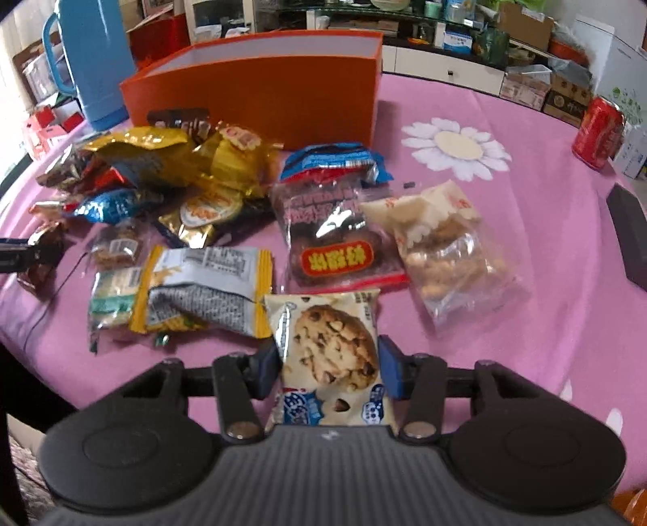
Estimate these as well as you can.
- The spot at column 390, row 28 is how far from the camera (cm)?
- I'd estimate 113.8 cm.
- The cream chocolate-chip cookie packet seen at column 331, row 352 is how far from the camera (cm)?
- I'd estimate 12.0 cm.
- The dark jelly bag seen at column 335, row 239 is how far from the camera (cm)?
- I'd estimate 18.9 cm.
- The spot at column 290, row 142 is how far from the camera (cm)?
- I'd estimate 27.4 cm.
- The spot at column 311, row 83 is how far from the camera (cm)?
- I'd estimate 22.2 cm.
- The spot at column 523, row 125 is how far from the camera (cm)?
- I'd estimate 36.1 cm.
